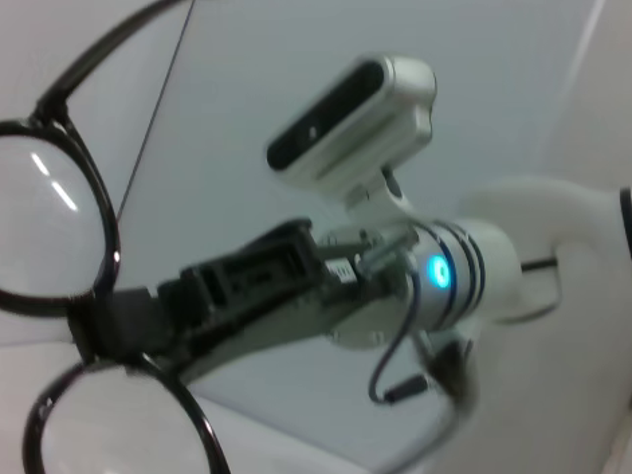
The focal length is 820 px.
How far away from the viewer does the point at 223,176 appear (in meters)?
0.835

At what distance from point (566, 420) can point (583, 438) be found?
0.255 ft

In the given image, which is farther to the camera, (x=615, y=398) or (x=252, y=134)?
(x=615, y=398)

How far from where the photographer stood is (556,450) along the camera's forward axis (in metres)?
1.727

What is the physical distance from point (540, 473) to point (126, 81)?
129.5 centimetres

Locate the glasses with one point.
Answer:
(24, 215)

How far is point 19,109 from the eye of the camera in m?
0.652

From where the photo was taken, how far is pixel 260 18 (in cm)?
83.6

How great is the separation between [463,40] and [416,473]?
16.34 inches

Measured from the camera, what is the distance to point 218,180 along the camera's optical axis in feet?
2.742

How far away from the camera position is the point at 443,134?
78.7 centimetres

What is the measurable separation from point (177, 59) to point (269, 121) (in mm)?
120

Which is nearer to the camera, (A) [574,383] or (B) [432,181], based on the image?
(B) [432,181]

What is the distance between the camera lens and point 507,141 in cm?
77.5

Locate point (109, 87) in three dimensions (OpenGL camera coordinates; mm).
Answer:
(-192, 139, -767)

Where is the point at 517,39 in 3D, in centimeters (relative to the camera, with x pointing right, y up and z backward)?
(19.0, 18.6, -77.6)

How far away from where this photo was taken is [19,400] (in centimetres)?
62.3
